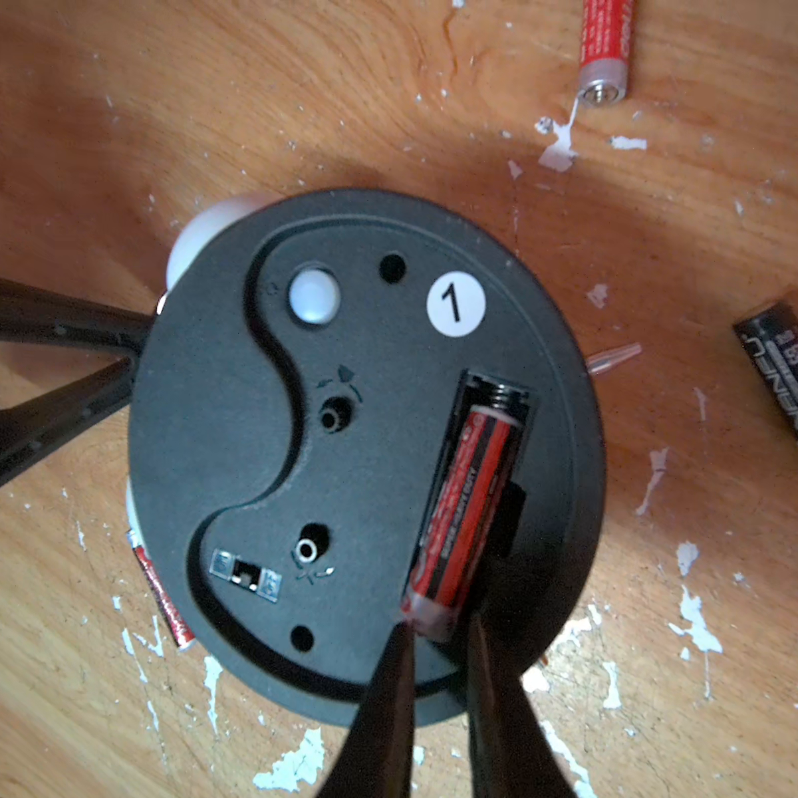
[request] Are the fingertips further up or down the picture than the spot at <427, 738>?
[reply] up
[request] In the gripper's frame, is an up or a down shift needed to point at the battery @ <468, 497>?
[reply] up
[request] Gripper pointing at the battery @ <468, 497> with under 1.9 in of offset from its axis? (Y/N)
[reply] Y
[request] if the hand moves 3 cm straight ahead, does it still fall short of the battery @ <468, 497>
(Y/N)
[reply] N
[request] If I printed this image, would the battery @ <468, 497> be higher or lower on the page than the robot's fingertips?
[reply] higher
